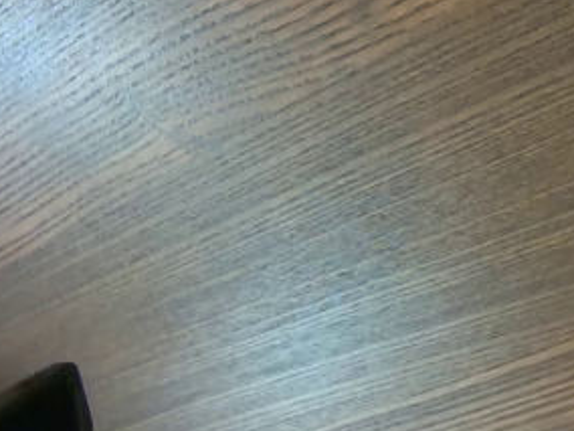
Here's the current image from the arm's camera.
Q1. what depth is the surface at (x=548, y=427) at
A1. 23.7 centimeters, roughly.

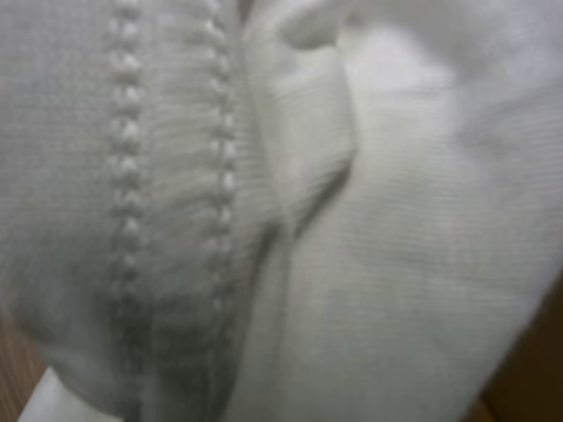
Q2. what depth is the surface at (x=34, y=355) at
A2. 29.4 centimeters, roughly.

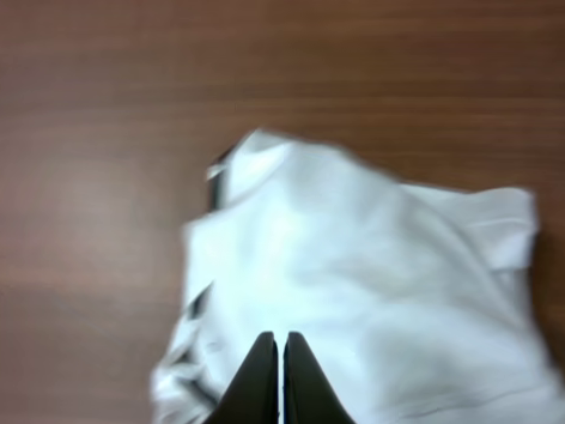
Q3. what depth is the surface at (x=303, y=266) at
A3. 23.6 centimeters, roughly.

